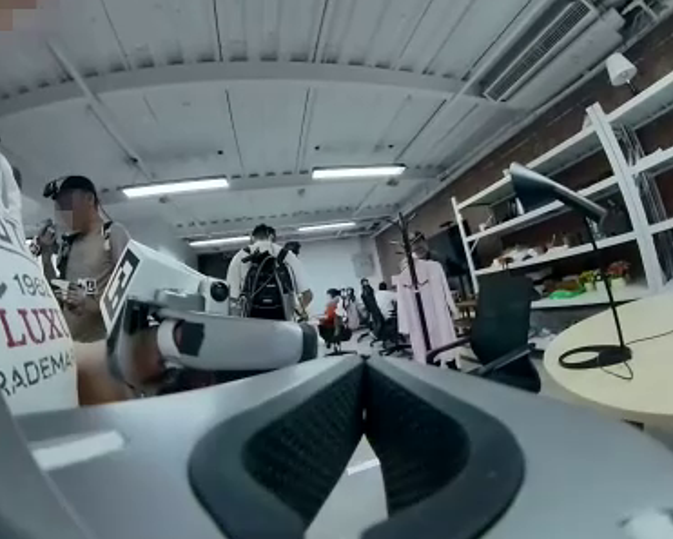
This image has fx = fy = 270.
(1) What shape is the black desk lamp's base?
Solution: The base is round and flat, like a ring or disc.
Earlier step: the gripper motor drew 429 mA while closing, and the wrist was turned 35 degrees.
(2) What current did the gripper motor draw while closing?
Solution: 429 mA
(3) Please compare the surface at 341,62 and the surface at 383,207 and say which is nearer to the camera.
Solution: The surface at 341,62, by the look of it.
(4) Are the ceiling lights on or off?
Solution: The ceiling lights are on.
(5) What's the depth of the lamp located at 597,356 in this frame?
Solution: I'd say 0.54 m.
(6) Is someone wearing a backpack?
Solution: Yes, a black one.
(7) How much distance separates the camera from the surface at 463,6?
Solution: The camera is 1.26 m from the surface at 463,6.
